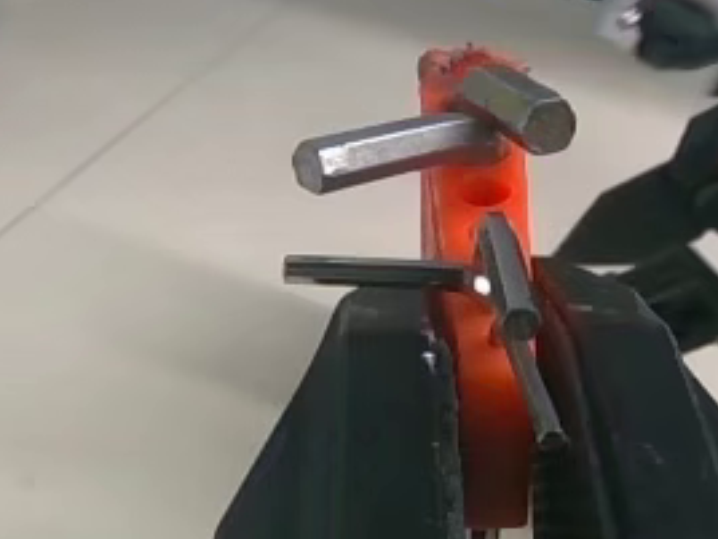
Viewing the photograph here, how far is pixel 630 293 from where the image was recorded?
8.5cm

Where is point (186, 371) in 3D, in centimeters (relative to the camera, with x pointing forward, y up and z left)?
(33.3, -3.2, 5.4)

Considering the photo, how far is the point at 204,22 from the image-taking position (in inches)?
22.04

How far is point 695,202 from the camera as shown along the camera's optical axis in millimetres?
269

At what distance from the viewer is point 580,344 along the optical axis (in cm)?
7.7

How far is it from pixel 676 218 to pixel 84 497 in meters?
0.17

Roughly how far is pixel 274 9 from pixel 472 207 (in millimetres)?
516

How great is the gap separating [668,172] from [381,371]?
219 millimetres

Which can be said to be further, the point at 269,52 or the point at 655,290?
the point at 269,52

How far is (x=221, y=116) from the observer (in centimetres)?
48.0

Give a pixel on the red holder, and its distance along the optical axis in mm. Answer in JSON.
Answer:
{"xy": [462, 250], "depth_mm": 95}

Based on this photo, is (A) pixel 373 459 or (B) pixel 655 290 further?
(B) pixel 655 290

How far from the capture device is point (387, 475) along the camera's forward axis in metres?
0.07

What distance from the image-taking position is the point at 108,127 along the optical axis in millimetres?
461

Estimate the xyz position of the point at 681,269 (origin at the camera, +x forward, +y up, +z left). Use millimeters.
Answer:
(274, 0, -84)

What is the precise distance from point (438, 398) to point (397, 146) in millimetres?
35

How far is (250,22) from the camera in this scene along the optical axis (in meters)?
0.57
